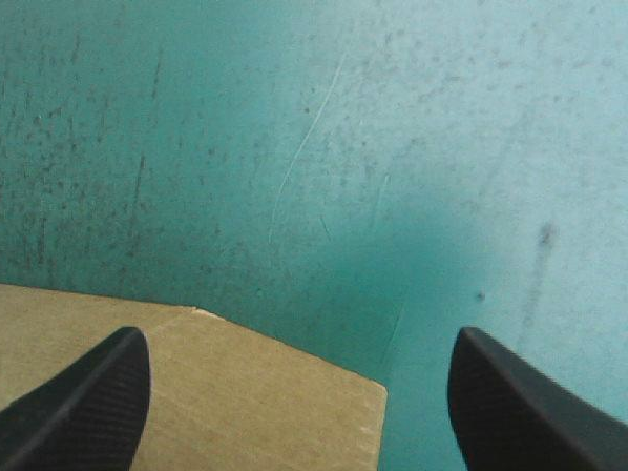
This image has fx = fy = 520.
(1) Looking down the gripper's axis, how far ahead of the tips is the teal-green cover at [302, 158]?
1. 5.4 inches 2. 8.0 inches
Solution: 1.
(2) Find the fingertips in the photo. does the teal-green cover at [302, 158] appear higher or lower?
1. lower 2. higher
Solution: 2.
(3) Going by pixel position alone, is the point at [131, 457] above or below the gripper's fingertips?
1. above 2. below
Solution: 2.
